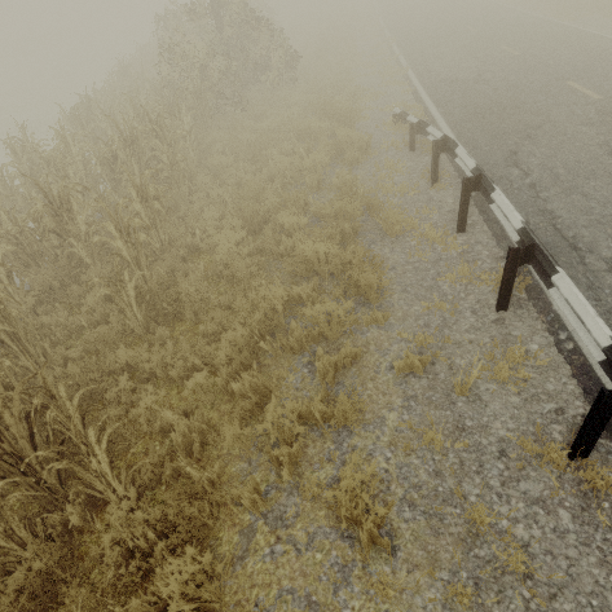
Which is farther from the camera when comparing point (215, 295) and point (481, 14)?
point (481, 14)

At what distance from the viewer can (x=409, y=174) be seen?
353 inches

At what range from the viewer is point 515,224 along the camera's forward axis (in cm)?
530

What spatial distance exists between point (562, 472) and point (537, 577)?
3.16 ft

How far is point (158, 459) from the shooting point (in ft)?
13.7

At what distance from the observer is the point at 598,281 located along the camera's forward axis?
5.40 metres

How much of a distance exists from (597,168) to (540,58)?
8859mm

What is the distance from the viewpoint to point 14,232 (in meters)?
6.82

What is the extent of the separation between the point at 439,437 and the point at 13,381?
4541 mm

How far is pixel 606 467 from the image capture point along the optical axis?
378cm

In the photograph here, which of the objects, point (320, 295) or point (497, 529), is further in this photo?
point (320, 295)

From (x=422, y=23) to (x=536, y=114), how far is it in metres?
17.4

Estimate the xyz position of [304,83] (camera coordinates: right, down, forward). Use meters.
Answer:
(-0.09, -8.80, 16.20)

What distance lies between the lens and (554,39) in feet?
52.3

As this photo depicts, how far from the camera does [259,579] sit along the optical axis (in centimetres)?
343

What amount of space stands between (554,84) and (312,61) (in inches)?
446

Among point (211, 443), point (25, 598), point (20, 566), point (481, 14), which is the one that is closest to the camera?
point (25, 598)

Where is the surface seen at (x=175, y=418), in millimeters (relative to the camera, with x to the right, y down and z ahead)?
(-1461, 1246, 4552)

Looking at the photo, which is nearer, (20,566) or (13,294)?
(20,566)

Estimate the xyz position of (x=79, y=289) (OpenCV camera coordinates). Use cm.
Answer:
(-373, -28, 662)

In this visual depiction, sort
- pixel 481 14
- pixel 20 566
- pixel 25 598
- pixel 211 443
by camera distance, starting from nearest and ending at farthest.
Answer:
pixel 25 598
pixel 20 566
pixel 211 443
pixel 481 14

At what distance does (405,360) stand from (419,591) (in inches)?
86.4
